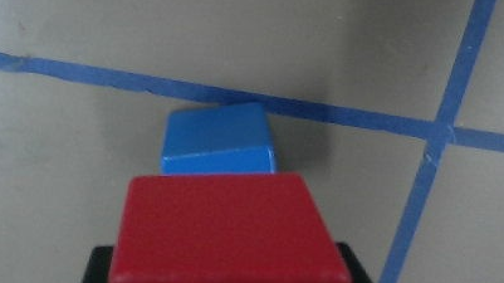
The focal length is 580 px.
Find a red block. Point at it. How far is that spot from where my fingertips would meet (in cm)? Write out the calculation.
Where the fingertips would meet: at (219, 277), depth ≈ 16.0 cm
Red block: at (230, 278), depth ≈ 12.2 cm
Ahead = object depth - fingertip depth = 12.2 - 16.0 = -3.8 cm
Right of the fingertips ≈ -0.1 cm
Down from the fingertips ≈ -1.4 cm
Total distance = √(ahead² + right² + down²) = √((-3.8)² + (-0.1)² + (-1.4)²) = 4.1 cm
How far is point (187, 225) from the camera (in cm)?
13.9
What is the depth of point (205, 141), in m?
0.26
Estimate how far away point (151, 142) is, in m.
0.30
